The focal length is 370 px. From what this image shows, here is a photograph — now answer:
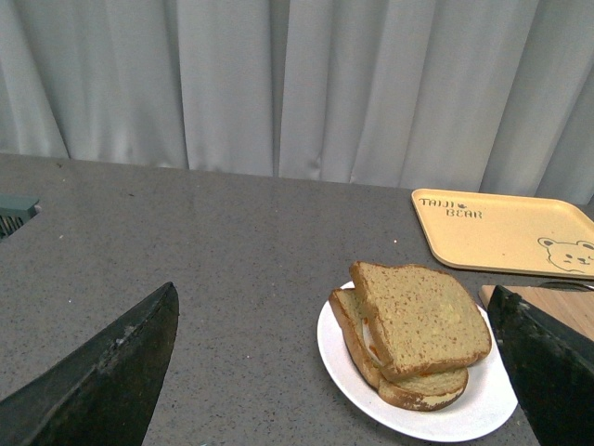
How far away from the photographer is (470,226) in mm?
638

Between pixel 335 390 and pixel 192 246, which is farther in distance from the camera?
pixel 192 246

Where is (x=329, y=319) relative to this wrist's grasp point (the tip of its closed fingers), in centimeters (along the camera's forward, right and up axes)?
(29.9, 2.5, -7.9)

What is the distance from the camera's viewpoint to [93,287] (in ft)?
1.52

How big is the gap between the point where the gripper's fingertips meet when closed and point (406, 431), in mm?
260

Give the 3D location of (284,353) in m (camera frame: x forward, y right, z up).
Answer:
(0.392, -0.013, -0.132)

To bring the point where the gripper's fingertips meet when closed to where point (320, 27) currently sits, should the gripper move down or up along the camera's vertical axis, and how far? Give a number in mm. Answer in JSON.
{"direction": "up", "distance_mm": 338}

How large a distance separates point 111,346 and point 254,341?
1.134 feet

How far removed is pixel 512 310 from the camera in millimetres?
89

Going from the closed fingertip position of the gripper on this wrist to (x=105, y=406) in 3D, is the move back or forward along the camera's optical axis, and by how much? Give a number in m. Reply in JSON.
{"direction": "back", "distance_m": 0.034}

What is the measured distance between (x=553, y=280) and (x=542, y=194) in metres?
0.28

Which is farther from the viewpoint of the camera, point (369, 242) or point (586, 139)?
point (586, 139)

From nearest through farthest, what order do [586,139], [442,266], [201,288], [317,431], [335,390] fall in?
[317,431] < [335,390] < [201,288] < [442,266] < [586,139]

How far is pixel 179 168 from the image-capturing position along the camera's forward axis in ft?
2.56

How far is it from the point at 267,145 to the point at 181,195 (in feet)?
0.62

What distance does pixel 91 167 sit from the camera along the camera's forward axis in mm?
769

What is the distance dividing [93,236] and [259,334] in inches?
12.65

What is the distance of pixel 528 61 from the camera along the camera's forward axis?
61.2 centimetres

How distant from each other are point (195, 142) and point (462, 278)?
540 mm

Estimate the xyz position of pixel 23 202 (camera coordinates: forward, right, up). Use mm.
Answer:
(614, -457, 44)

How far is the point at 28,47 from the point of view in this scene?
655mm

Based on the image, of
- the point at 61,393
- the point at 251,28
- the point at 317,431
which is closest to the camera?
the point at 61,393

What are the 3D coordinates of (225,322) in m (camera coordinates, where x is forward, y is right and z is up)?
(0.425, -0.081, -0.108)

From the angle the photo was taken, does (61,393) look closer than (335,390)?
Yes

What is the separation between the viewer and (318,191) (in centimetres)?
72.4

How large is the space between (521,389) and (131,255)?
52.2cm

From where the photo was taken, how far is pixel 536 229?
2.100 feet
